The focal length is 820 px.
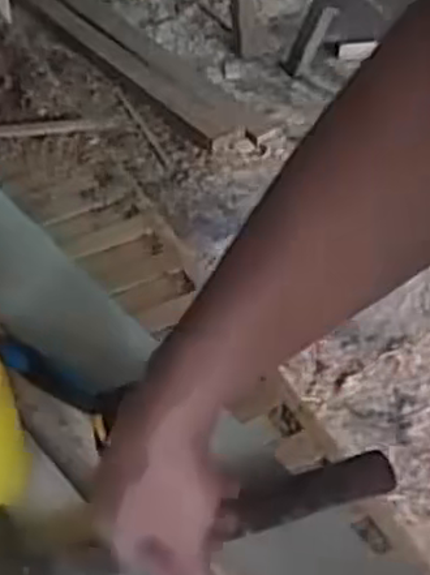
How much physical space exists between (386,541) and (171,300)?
462mm

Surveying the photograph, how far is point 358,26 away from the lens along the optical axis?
231.9cm

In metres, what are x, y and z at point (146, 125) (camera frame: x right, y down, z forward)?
(-0.180, -0.413, 2.146)

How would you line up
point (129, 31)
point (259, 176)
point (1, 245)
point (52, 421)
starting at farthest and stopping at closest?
1. point (129, 31)
2. point (259, 176)
3. point (1, 245)
4. point (52, 421)

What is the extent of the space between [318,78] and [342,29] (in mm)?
146

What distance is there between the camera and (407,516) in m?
1.455

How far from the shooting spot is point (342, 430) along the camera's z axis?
1607 mm

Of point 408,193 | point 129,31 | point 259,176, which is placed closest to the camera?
point 408,193

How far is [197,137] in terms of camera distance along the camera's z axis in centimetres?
216.6

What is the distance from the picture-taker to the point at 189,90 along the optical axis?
2.267 m

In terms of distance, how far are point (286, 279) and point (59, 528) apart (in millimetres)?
307

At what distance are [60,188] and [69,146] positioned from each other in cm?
11.0

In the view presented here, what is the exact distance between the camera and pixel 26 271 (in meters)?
0.820

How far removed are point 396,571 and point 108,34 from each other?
190.2 cm

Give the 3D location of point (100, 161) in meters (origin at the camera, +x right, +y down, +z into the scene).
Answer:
(-0.192, -0.211, 1.384)

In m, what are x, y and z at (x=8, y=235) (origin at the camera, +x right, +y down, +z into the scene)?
(-0.219, -0.056, 0.859)

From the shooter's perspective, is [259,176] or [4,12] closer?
[4,12]

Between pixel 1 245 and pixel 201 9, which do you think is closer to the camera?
pixel 1 245

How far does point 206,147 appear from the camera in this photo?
209.0 cm

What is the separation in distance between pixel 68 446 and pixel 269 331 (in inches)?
13.65

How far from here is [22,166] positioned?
4.434 ft

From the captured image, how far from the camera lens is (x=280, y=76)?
7.627 feet

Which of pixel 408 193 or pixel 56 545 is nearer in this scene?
pixel 408 193
